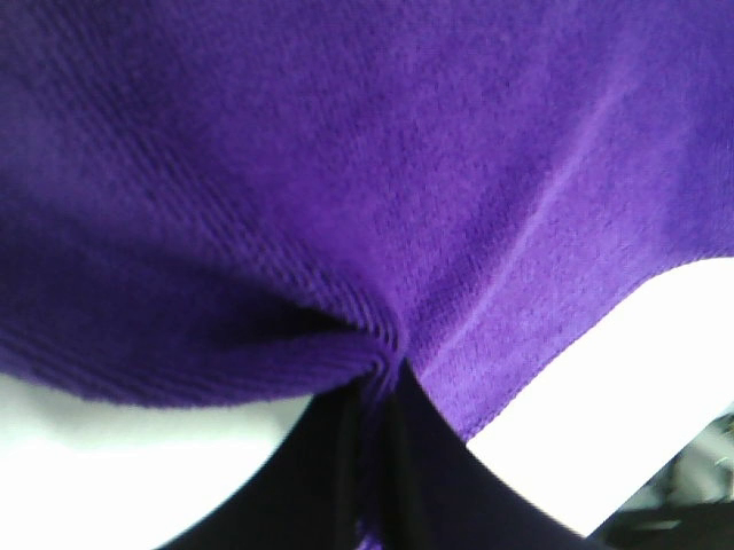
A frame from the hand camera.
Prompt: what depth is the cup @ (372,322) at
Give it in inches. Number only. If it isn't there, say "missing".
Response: missing

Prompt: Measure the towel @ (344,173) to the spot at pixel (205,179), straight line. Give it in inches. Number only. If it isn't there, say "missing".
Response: 1

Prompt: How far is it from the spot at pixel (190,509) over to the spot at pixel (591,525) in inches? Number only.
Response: 7

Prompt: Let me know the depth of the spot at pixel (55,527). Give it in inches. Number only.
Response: 4

